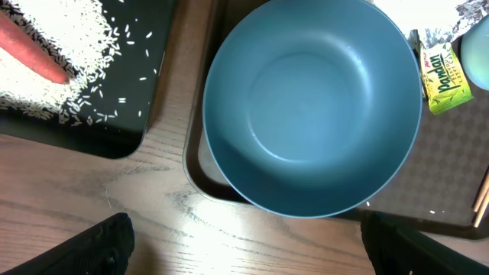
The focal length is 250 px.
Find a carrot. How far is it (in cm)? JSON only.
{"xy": [17, 44], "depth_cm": 20.7}
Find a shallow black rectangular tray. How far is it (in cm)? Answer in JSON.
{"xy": [435, 184], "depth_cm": 30.2}
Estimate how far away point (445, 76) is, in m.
0.263
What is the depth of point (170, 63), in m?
0.247
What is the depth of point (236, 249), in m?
0.292
